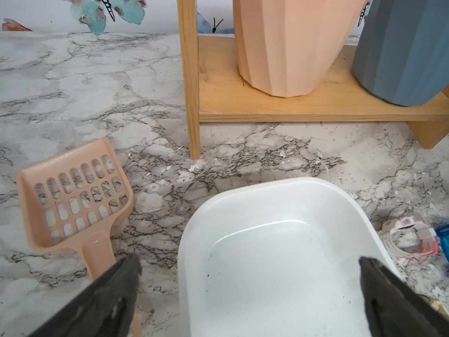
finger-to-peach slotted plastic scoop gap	0.240 metres
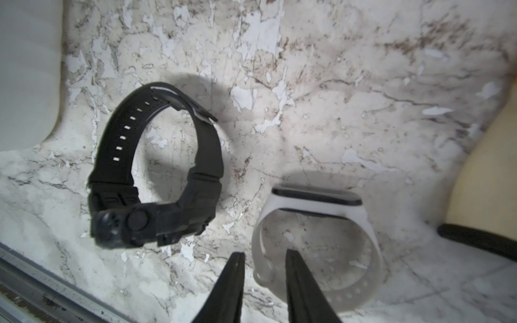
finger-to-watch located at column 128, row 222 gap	0.064 metres
